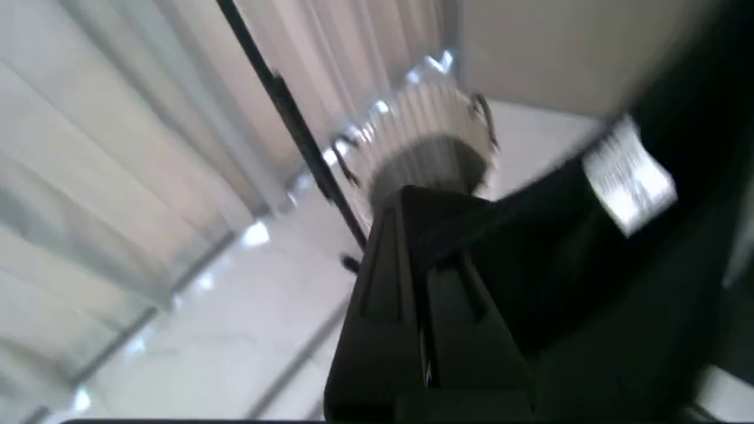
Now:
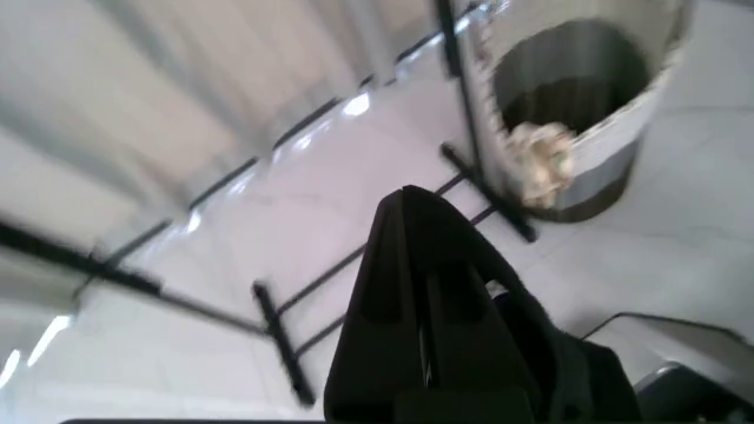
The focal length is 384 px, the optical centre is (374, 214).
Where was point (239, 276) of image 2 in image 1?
out of view
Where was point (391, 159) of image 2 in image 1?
[297, 280]
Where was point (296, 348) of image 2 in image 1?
out of view
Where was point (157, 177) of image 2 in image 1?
[28, 357]
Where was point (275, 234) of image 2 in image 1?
[183, 389]
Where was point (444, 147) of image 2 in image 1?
[345, 258]
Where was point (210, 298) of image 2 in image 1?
out of view
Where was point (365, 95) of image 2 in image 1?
[262, 224]
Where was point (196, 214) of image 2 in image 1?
[83, 390]
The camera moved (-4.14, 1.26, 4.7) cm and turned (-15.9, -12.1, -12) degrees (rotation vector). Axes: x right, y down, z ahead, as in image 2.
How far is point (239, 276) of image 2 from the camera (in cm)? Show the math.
Same point in image 1: out of view, so can't triangulate
Depth ≈ 125.3 cm
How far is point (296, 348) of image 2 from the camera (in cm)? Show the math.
Same point in image 1: out of view, so can't triangulate
Depth ≈ 105.8 cm
